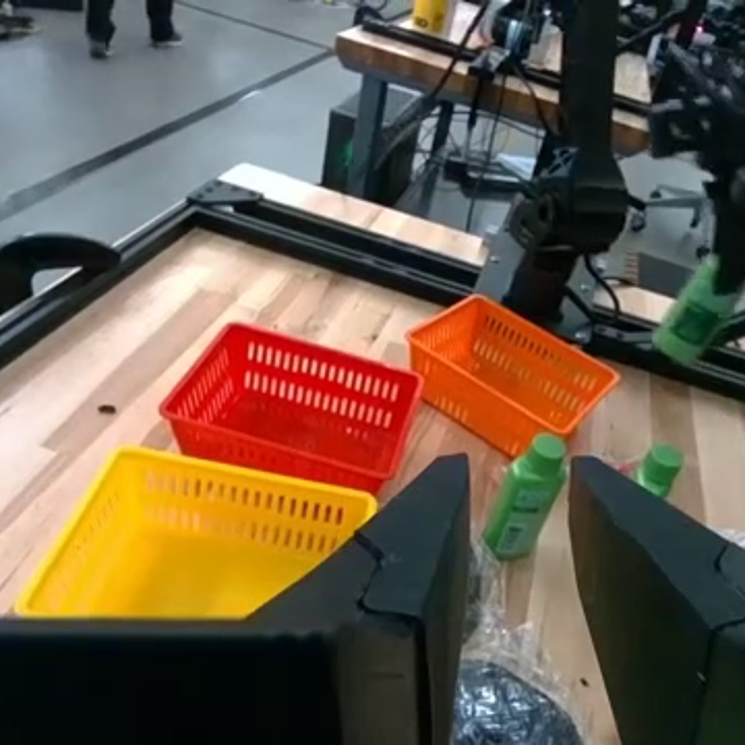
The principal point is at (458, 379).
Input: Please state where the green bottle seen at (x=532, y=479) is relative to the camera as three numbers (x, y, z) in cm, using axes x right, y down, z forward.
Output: (4.6, 6.1, 41.5)
